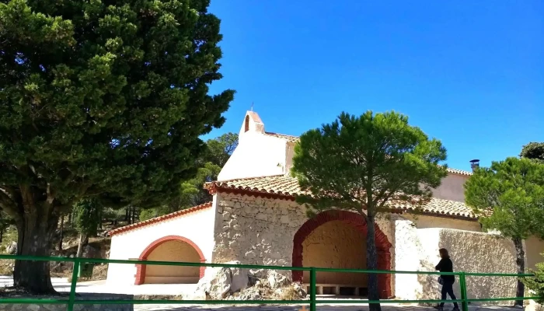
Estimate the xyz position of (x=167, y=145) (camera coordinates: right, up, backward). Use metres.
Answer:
(-1.79, 0.18, -7.44)

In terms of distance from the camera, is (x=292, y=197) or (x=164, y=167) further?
(x=292, y=197)

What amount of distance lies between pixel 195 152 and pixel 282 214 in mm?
5074

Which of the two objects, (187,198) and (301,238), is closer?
(301,238)

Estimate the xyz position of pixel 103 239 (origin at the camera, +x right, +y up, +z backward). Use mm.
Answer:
(-11646, -5783, -30094)

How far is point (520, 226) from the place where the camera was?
40.3 ft

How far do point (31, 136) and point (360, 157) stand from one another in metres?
6.08

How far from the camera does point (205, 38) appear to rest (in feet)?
27.3

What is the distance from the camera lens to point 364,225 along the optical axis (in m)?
13.4

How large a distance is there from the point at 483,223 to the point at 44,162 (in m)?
12.2

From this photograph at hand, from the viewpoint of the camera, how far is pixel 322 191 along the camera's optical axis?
9727 millimetres

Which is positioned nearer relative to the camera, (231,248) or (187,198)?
(231,248)

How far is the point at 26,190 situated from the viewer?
287 inches

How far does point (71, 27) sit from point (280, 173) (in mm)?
11068

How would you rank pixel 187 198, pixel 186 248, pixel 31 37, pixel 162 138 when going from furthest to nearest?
1. pixel 187 198
2. pixel 186 248
3. pixel 162 138
4. pixel 31 37

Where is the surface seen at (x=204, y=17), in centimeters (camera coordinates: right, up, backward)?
(-131, 266, -840)

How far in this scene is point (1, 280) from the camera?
17.8m

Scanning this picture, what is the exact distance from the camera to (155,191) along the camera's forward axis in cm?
781

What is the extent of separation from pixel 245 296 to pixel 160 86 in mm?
6333

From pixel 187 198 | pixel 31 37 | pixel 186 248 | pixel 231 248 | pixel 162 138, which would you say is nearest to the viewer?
pixel 31 37

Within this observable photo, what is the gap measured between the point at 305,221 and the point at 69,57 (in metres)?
8.37

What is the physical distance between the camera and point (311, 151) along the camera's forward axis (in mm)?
9656

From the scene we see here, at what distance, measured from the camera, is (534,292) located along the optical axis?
9.50 m
